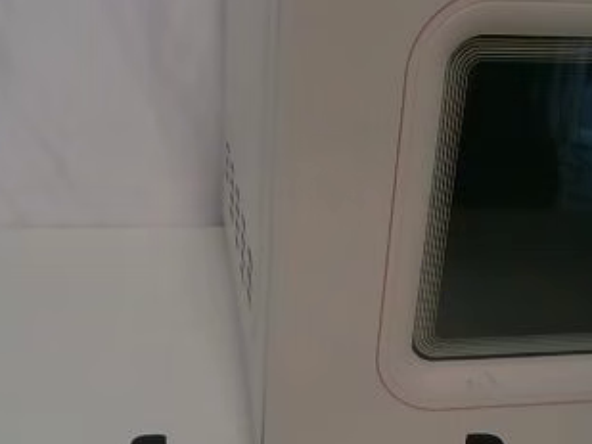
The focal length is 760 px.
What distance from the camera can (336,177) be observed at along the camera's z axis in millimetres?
236

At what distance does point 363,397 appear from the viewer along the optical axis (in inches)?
10.85

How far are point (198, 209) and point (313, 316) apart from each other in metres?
0.331

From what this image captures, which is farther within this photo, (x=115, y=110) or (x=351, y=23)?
(x=115, y=110)

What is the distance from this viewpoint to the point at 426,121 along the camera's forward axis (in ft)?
0.771

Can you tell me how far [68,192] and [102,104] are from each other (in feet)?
0.240

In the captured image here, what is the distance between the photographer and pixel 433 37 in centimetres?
22.4

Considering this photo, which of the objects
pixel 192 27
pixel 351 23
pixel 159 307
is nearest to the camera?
pixel 351 23

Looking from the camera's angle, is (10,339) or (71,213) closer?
(10,339)

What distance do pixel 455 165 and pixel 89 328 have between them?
0.262 metres

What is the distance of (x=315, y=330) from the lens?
0.258 m

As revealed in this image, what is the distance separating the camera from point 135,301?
1.518ft

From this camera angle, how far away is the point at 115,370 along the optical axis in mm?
393

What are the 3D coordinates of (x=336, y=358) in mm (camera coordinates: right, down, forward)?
(14, 47, 266)

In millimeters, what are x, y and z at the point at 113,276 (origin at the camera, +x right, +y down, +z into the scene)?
(-118, 35, 492)

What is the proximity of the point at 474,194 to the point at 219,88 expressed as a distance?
0.315 meters

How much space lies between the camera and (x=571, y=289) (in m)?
0.284

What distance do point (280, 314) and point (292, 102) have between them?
0.237 feet

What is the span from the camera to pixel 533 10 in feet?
0.745

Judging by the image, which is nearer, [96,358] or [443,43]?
[443,43]

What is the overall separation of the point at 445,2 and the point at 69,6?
349 mm

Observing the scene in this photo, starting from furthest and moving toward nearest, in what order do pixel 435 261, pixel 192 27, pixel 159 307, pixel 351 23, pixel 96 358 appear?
pixel 192 27 > pixel 159 307 > pixel 96 358 > pixel 435 261 > pixel 351 23

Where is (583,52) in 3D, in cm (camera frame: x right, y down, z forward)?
(9.0, -5.4, 24.0)
